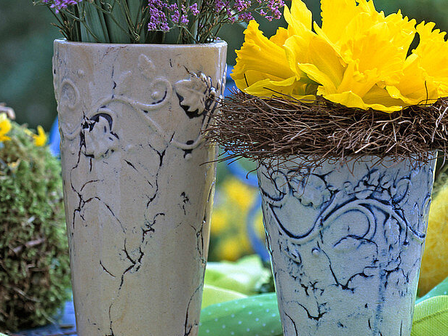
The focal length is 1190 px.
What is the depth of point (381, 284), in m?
0.833
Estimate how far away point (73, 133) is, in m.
0.872
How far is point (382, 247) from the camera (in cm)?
82.9
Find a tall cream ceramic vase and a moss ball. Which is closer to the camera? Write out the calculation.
Tall cream ceramic vase: at (137, 196), depth ≈ 85.1 cm
Moss ball: at (24, 236), depth ≈ 101.1 cm
Compare the depths: 85.1 < 101.1
Closer to the camera: tall cream ceramic vase
